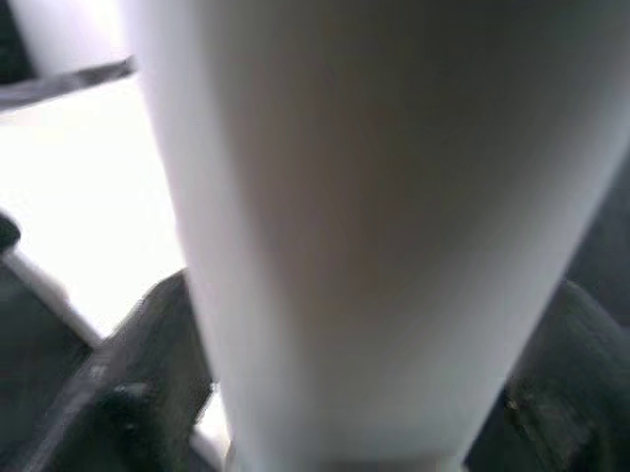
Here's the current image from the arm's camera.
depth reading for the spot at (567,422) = 0.062 meters.
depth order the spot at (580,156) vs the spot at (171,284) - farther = The spot at (171,284).
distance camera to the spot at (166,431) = 0.060 meters.
